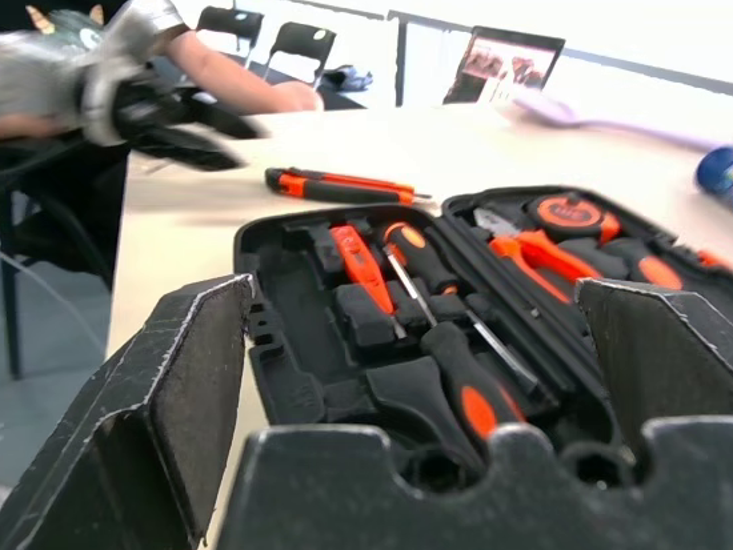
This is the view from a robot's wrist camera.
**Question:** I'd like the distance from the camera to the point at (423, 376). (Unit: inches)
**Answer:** 9.4in

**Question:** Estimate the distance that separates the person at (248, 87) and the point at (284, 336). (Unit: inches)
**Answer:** 26.1in

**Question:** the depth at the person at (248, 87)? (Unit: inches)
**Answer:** 32.3in

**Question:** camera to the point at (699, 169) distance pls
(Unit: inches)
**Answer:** 19.8in

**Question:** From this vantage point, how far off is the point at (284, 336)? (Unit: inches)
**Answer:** 10.1in

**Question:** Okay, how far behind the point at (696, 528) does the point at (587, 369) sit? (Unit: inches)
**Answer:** 8.0in

